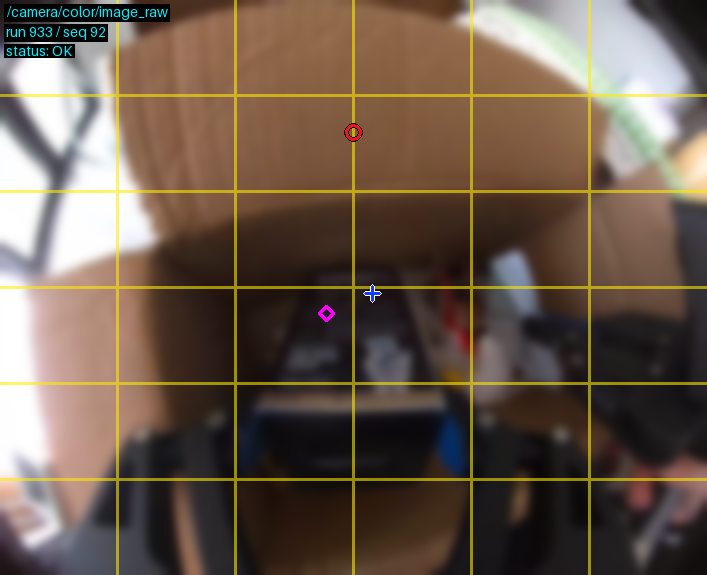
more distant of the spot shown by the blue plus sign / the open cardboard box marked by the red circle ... spot shown by the blue plus sign
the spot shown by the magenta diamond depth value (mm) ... 132
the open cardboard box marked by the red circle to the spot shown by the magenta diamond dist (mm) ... 83
